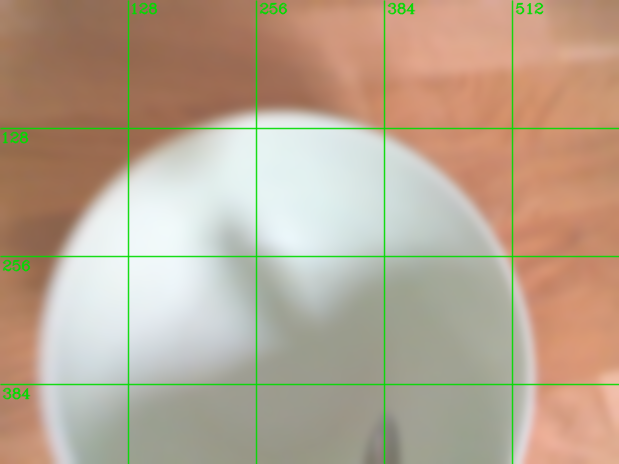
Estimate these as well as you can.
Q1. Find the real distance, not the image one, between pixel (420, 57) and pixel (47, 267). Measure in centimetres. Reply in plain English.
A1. Roughly 26.7 centimeters.

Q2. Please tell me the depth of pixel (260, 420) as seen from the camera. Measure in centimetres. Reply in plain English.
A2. About 30.8 centimeters from the camera.

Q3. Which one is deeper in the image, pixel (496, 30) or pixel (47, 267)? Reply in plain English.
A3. Pixel (496, 30) is farther.

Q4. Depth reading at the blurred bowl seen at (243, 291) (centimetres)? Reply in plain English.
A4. Roughly 32.3 centimeters.

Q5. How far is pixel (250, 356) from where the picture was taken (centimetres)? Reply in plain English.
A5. Pixel (250, 356) sits about 31.8 centimeters away.

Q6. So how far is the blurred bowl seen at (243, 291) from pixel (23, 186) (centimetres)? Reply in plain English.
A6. My estimate is 12.7 centimeters.

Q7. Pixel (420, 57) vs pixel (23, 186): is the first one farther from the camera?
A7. Yes.

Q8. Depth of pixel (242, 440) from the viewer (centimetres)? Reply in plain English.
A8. Maybe 29.9 centimeters.

